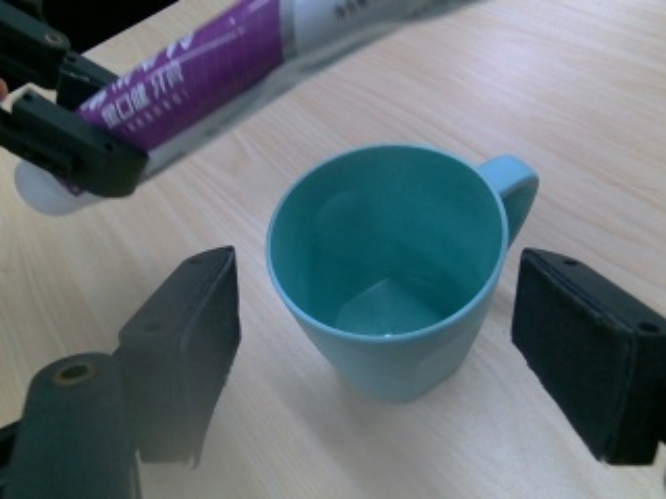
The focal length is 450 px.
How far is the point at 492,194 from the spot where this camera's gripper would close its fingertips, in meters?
0.08

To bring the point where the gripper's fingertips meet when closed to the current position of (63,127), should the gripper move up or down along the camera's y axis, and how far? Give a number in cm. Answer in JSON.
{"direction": "up", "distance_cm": 4.6}

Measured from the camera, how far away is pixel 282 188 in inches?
12.77

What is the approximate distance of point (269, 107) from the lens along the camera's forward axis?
1.243 ft

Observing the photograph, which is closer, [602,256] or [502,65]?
[602,256]

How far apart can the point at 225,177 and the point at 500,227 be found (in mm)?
236

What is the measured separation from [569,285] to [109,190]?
140mm

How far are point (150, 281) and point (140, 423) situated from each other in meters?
0.25

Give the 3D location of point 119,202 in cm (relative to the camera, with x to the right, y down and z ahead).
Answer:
(-16.5, -3.6, 34.8)

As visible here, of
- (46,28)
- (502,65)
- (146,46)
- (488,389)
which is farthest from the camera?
(146,46)

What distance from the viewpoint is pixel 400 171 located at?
0.636 feet

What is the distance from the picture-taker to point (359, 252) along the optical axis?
231mm

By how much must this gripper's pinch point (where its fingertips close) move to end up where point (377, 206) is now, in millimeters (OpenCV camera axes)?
(11, -28, 98)

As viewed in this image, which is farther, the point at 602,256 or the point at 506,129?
the point at 506,129

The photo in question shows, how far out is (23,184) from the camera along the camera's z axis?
167 mm

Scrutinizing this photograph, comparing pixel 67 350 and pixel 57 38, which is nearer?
pixel 57 38

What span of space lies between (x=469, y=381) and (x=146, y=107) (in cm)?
18.8

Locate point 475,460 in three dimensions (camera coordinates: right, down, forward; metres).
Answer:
(0.065, 0.097, 0.205)

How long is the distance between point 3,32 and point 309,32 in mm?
109

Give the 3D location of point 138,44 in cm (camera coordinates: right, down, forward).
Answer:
(-20.7, -21.8, 47.9)

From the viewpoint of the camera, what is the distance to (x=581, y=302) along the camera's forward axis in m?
0.08

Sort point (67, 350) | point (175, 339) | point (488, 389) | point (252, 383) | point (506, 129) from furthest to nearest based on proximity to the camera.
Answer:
point (506, 129) → point (67, 350) → point (252, 383) → point (488, 389) → point (175, 339)

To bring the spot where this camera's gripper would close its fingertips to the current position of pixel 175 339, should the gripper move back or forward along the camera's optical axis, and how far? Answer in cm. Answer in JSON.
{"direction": "back", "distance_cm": 4.6}

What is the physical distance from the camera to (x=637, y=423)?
0.07m

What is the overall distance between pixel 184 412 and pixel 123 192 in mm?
110

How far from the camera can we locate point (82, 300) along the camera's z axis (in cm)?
30.2

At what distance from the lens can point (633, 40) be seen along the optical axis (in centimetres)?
34.3
